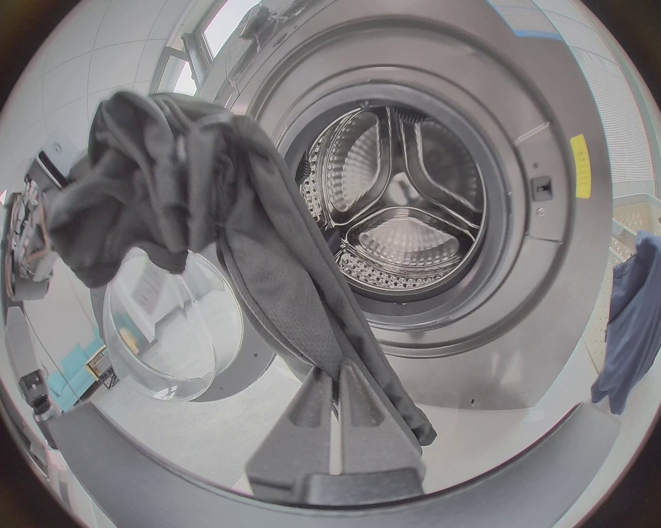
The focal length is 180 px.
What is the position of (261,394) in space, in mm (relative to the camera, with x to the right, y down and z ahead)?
(-273, 511, 575)

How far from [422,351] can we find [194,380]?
0.435m

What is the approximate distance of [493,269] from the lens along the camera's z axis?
14.7 centimetres

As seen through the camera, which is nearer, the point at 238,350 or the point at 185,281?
the point at 185,281

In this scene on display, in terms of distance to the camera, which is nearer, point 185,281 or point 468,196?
point 185,281

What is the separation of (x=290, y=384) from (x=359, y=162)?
77.4 cm

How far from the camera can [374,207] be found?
47.7cm

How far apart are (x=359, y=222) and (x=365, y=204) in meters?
0.062

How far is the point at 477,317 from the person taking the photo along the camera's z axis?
7.13 inches

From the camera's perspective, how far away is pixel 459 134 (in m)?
0.111

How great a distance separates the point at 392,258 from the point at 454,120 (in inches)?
16.93

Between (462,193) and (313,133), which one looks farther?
(462,193)

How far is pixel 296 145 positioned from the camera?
0.207 m

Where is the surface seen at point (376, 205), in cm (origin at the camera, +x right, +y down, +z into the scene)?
(12.5, -16.1, 46.9)

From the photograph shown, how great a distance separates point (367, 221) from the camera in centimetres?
51.9

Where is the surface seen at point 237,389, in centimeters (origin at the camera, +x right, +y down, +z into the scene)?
(-20.8, 28.2, 31.9)

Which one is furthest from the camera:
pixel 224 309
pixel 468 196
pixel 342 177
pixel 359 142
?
pixel 342 177

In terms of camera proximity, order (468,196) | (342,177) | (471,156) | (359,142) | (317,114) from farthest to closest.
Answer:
(342,177) > (359,142) > (468,196) > (317,114) > (471,156)

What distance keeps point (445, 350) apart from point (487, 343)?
0.065 meters

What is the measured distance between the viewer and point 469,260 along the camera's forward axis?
21.3cm

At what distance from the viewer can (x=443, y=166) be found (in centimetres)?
34.2

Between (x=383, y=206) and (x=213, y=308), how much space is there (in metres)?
0.453

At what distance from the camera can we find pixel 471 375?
0.222 meters
